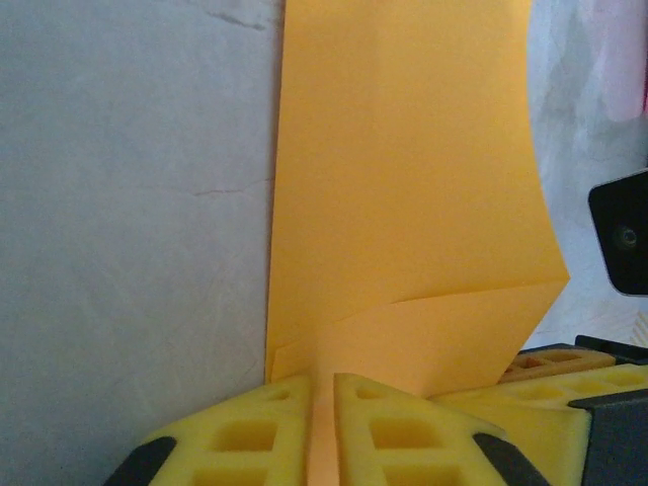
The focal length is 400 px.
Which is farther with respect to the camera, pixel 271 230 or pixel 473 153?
pixel 473 153

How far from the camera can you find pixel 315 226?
84 millimetres

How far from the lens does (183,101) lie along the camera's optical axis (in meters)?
0.060

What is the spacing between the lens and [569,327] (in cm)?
26.1

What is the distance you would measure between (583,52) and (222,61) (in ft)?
0.567

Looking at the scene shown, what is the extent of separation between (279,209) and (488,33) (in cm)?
8.4

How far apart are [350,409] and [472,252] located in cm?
7.6

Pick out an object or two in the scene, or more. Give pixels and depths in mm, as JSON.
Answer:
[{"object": "paper", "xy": [405, 182], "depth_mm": 100}]

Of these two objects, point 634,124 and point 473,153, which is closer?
point 473,153

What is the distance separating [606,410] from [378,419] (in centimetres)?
5.7

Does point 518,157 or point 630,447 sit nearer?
point 630,447

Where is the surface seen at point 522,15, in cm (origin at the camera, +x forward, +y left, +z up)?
(12.4, -6.5, 7.2)

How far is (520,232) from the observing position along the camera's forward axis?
0.152 metres

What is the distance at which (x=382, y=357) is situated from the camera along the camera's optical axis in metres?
0.105

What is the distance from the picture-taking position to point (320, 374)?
9.4cm

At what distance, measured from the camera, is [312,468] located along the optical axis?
99 millimetres

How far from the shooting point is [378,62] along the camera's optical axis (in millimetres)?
85

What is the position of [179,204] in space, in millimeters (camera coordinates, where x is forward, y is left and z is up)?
(64, 22, 6)
